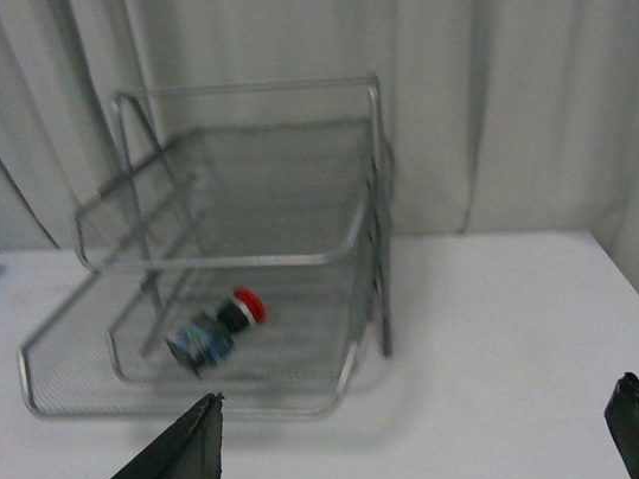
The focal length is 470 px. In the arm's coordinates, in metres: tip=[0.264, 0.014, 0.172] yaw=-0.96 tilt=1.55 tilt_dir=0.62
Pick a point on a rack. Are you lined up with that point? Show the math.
Rack: at (49, 362)
Going straight down, the gripper lands: below the picture
Error right in the picture ≈ -0.261 m
Error up in the picture ≈ 0.208 m
Picture right, in the arm's axes = (cos(yaw), sin(yaw)) = (cos(-0.96), sin(-0.96)) = (0.574, -0.819)
Picture up, in the arm's axes = (-sin(yaw), cos(yaw)) = (0.819, 0.574)
Move = error right · picture right + error up · picture up = -0.261 · (0.574, -0.819) + 0.208 · (0.819, 0.574) = (0.021, 0.333) m
Target = tip + move = (0.264, 0.014) + (0.021, 0.333) = (0.285, 0.347) m
Length of the move = √(0.021² + 0.333²) = 0.334 m
Lined up (within 0.02 m)? 0.334 ≥ 0.02, so no
